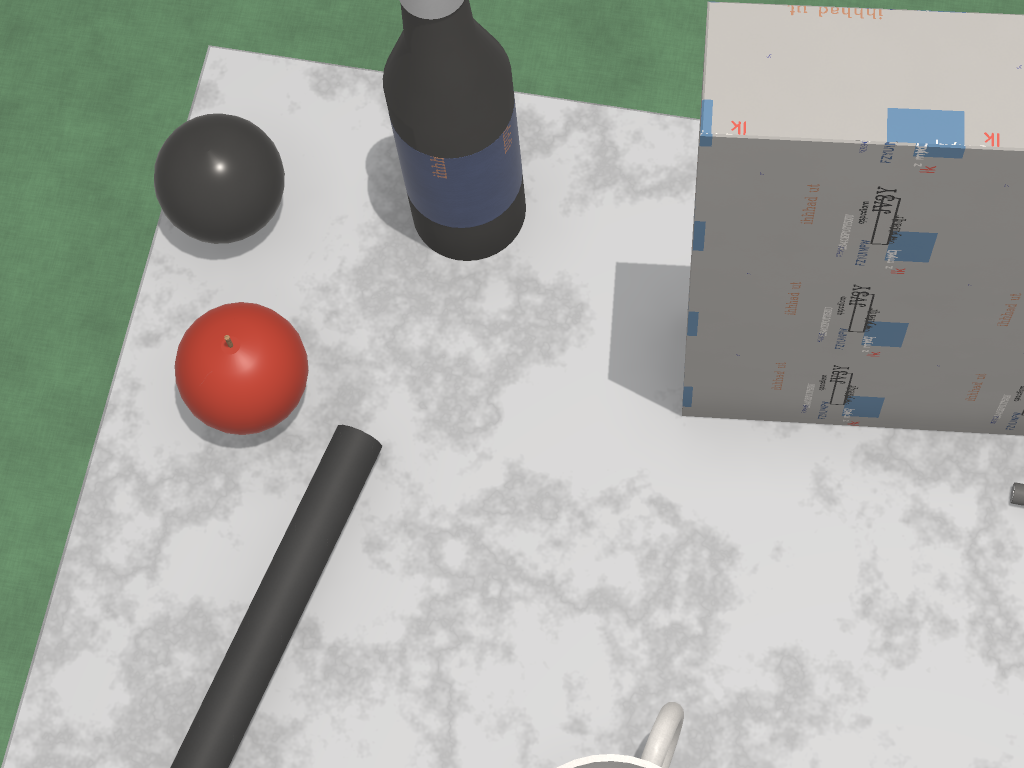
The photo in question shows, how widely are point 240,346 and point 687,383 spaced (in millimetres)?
216

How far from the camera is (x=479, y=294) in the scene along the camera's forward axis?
106.3 centimetres

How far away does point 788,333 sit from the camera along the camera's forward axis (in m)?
0.92

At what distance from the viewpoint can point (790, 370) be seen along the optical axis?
963mm

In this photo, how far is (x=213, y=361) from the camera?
39.10 inches

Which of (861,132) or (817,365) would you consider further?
(817,365)

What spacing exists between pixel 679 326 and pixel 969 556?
0.18 m

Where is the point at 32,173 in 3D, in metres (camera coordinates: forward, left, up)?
(2.035, 0.474, 0.208)

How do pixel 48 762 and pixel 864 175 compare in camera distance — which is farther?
pixel 48 762

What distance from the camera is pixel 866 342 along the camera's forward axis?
925mm

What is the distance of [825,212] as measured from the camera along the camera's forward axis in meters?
0.81

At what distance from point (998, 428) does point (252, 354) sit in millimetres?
367

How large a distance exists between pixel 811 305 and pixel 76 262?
4.065 feet

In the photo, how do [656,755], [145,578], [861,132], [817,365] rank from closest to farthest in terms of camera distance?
[861,132] < [656,755] < [817,365] < [145,578]

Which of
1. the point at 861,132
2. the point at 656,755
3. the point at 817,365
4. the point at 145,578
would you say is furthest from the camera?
the point at 145,578

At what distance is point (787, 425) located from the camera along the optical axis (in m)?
1.03

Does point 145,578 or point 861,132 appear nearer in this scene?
point 861,132

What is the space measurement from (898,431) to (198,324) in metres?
0.35

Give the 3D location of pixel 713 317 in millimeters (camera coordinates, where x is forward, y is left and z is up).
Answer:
(912, -89, 29)

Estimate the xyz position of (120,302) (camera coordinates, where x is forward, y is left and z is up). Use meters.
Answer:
(1.979, 0.376, 0.078)

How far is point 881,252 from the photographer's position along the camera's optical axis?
2.743 feet

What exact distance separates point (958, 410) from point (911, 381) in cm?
4.4

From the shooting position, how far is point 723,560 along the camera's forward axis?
3.297 ft
